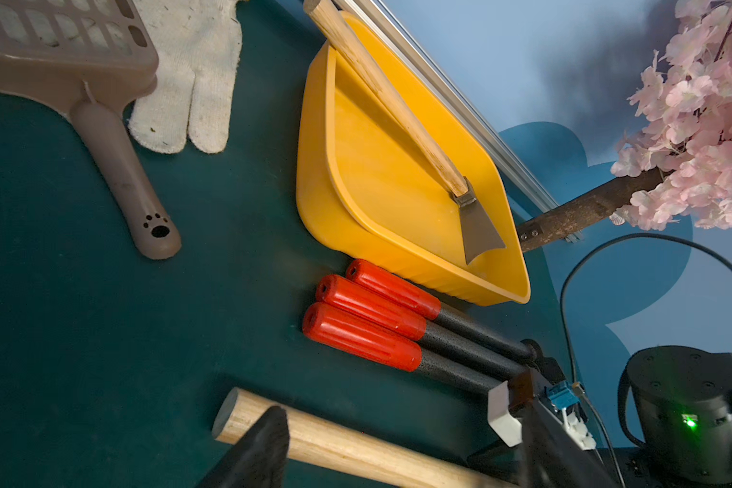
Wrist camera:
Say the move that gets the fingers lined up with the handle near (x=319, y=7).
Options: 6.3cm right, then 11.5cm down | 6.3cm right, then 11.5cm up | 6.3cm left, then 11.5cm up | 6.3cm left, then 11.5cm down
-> 6.3cm left, then 11.5cm up
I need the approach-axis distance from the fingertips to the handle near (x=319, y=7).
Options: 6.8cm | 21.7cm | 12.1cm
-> 21.7cm
